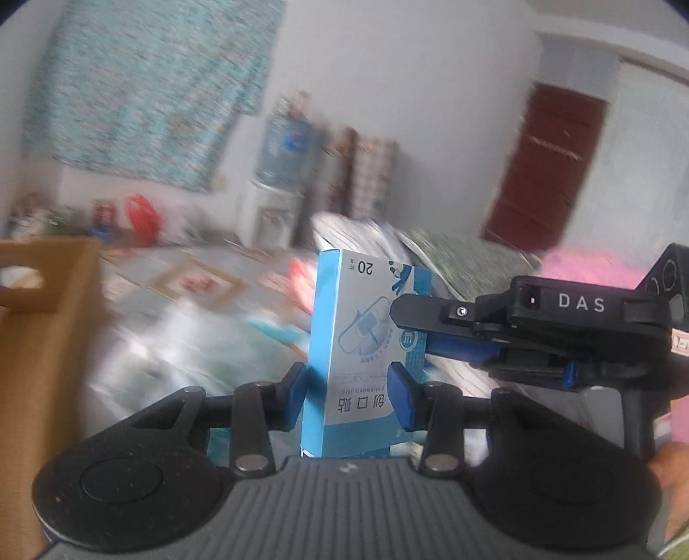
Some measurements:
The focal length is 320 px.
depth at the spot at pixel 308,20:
1315 mm
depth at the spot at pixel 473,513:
46 mm
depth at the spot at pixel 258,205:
1619 mm
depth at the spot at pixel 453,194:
2475 mm
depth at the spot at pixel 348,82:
1628 mm
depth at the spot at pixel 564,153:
2043 mm
